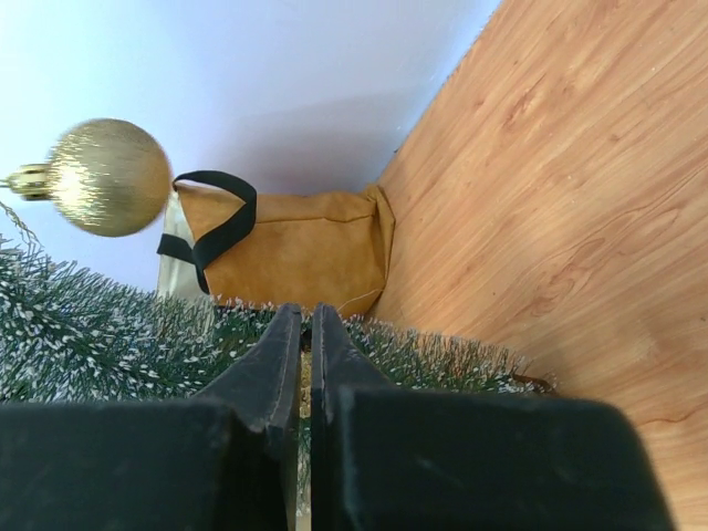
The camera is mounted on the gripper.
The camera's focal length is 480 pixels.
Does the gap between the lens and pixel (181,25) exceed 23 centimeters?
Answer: Yep
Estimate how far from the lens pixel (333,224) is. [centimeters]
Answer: Around 64.3 centimeters
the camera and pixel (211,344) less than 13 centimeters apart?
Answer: Nope
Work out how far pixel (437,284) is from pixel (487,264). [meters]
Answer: Around 0.081 meters
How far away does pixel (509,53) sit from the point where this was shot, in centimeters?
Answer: Around 51.2 centimeters
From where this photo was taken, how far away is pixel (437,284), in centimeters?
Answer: Around 54.1 centimeters
